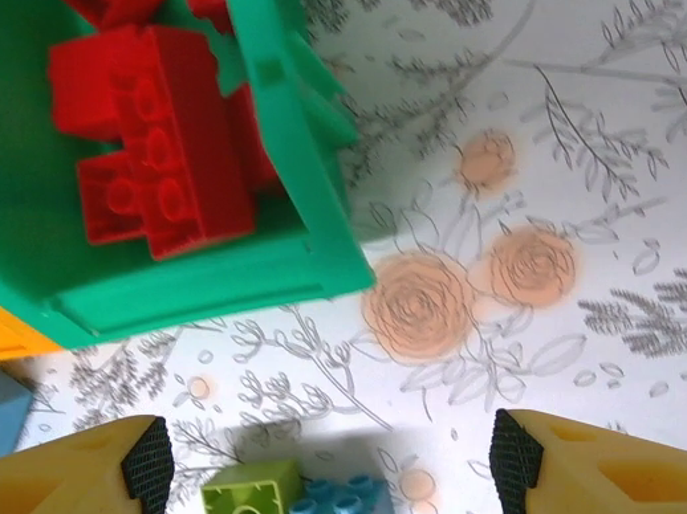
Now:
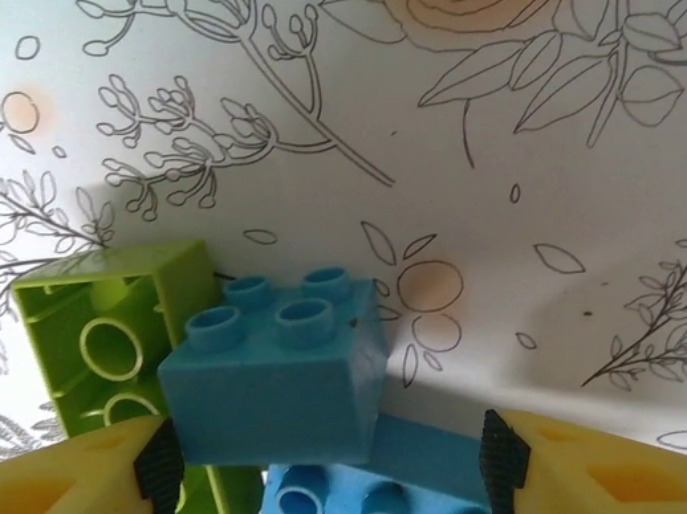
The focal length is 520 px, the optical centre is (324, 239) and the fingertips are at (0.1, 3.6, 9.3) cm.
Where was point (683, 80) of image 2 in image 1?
[524, 381]
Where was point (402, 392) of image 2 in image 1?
out of view
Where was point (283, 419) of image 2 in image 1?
out of view
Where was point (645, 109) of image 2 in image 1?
[509, 394]
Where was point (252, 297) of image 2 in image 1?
[322, 493]
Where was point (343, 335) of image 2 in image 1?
out of view
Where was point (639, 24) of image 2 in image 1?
[498, 355]
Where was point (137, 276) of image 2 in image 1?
[265, 484]
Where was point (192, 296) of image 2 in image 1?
[291, 492]
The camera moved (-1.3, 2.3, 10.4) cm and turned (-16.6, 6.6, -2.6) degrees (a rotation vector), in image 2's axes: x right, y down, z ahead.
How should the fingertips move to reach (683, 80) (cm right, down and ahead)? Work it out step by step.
Match in image 1: (524, 381)
Lens distortion: small
Corrected for the turn = (524, 381) rotated by (16.6, -6.6, 2.6) degrees = (449, 232)
Disparity in x = 449 - 683 = -234 px
Pixels from centre = 449 - 324 = 125 px
Depth = (focal length × move right - pixels from centre × move ahead) / disparity = (520 × (-1.3) - 125 × 10.4) / (-234) = (-676 - 1300) / (-234) = -1976 / (-234) = 8.4 cm
Right of the camera = (x - centre x) × depth / focal length = (683 - 324) × 8.4 / 520 = 5.8 cm
Down from the camera = (y - centre y) × depth / focal length = (80 - 239) × 8.4 / 520 = -2.6 cm
Offset = (right, down, depth) - fingertips = (5.8, -2.6, 8.4) - (0.1, 3.6, 9.3) = (5.7, -6.2, -0.9) cm
Would closing now pinch that exact spot? no
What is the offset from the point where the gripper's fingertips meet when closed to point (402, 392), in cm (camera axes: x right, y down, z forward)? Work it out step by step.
Match in image 1: out of view, so can't triangulate
Depth by eye ≈ 11.0 cm
Right of the camera = (x - centre x) × depth / focal length = (402 - 324) × 11.0 / 520 = 1.6 cm
Down from the camera = (y - centre y) × depth / focal length = (392 - 239) × 11.0 / 520 = 3.2 cm
Offset = (right, down, depth) - fingertips = (1.6, 3.2, 11.0) - (0.1, 3.6, 9.3) = (1.5, -0.4, 1.7) cm
Would closing now pinch that exact spot? no
